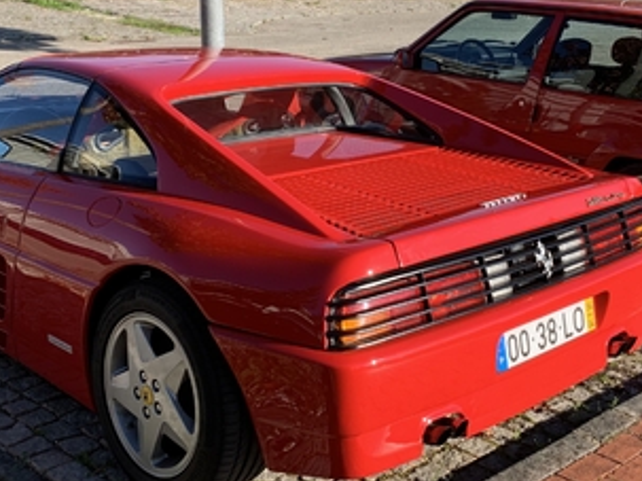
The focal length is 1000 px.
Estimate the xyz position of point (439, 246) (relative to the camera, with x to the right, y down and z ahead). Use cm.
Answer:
(37, 2, 310)

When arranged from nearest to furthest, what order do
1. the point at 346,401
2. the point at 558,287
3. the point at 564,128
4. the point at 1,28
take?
the point at 346,401
the point at 558,287
the point at 564,128
the point at 1,28

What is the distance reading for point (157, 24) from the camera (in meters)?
18.4

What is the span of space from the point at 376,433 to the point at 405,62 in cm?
468

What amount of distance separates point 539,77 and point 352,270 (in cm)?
384

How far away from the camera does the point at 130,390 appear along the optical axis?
11.4 feet

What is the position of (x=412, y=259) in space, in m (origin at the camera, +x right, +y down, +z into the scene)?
(0.28, 0.06, 3.02)

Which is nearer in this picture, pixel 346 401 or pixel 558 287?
pixel 346 401

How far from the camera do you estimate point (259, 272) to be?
9.88 ft

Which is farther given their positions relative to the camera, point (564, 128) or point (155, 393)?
point (564, 128)

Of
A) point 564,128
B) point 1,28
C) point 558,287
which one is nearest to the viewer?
point 558,287

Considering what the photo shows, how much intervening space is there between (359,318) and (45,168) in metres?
1.60

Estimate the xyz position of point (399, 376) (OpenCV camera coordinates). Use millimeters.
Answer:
(230, 394, 2948)

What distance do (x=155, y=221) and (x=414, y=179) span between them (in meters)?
1.02

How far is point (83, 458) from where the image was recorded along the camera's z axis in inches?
147

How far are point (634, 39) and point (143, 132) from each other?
3.57 metres

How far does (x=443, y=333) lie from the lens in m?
3.06

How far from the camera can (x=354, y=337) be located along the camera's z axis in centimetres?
292

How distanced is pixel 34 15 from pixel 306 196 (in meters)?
17.0

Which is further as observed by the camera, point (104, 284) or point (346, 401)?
point (104, 284)

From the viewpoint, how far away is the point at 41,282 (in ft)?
12.3

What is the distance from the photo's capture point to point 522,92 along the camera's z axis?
639 cm

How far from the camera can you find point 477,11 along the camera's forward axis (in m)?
6.88
